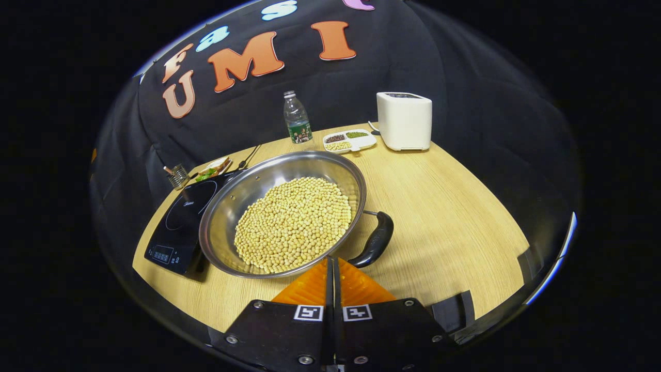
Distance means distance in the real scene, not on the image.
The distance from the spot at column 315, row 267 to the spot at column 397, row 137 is 36.9 centimeters.
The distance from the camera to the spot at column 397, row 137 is 36.1 centimeters.
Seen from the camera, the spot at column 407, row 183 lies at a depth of 29.2 centimeters.
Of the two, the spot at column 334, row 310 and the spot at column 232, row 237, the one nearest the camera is the spot at column 334, row 310.
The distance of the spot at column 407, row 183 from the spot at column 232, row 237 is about 33.3 centimeters.
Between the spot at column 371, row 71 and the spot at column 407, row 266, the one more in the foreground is the spot at column 407, row 266.
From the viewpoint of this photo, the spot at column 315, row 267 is 12.0 centimeters away.
